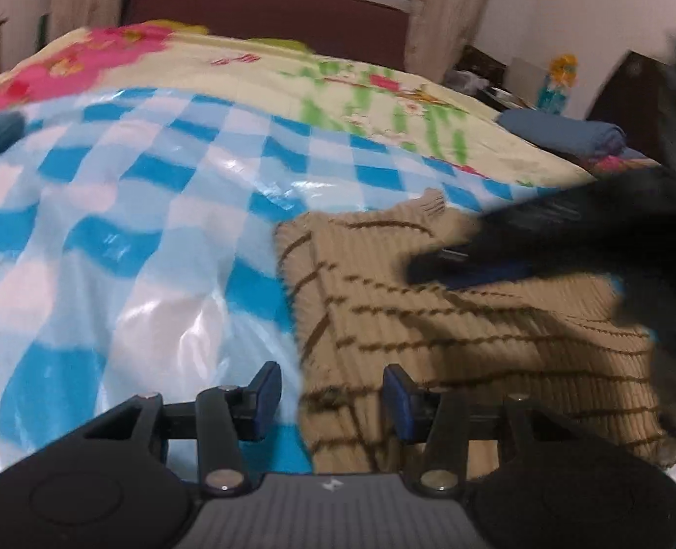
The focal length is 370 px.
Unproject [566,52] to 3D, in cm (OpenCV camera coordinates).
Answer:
(118.2, -115.4, 135.1)

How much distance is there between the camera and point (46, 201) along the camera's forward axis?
0.209m

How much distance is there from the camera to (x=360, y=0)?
1603 mm

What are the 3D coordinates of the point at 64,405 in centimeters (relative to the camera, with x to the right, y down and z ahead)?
(-12.5, 5.9, 12.4)

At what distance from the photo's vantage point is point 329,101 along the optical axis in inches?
22.07

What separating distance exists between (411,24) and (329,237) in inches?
76.11

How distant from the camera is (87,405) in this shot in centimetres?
12.9

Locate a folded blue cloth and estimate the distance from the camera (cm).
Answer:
(568, 134), 75.7 cm

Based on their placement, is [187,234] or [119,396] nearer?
[119,396]

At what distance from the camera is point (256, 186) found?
1.048 ft

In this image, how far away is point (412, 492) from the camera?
0.056m

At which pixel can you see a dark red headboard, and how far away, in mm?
(269, 10), 1524 mm

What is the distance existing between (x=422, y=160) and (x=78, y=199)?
439 mm

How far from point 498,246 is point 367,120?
0.484 metres

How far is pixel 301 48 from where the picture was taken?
1508mm

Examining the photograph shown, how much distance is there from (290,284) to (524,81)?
2120 mm

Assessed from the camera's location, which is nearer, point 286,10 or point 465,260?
point 465,260

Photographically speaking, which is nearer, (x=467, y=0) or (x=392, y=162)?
(x=392, y=162)

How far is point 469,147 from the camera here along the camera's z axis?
0.566 meters

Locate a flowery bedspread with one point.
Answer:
[278, 73]
